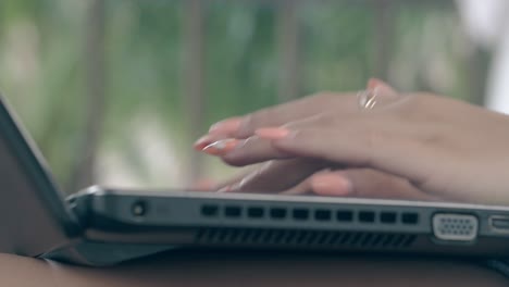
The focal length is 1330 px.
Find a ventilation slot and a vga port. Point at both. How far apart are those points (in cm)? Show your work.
Ventilation slot: at (302, 239), depth ≈ 48.1 cm
Vga port: at (455, 226), depth ≈ 48.8 cm
Gap in the image plane ≈ 5.7 cm
Depth gap = 48.8 − 48.1 = 0.7 cm
Total distance = √(gap in the image plane² + depth gap²) = √(5.7² + 0.7²) = 5.7 cm
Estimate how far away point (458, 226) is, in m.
0.49
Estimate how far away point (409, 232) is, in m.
0.48
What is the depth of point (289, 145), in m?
0.55
